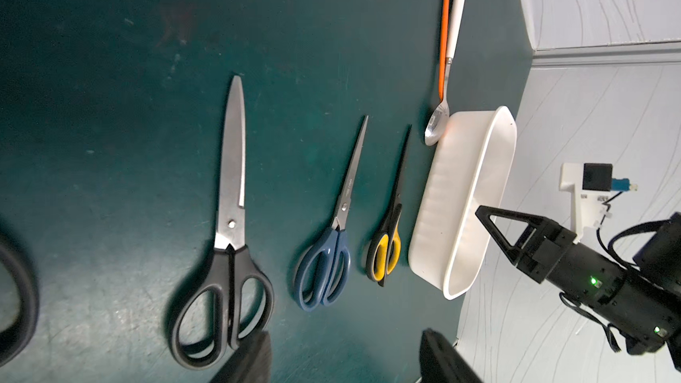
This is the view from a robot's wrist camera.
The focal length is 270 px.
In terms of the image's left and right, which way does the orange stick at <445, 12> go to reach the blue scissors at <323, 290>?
Left.

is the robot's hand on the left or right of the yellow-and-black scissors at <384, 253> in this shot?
Left.

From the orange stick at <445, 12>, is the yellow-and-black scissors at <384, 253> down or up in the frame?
Down.

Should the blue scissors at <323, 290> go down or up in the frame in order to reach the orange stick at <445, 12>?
Up.

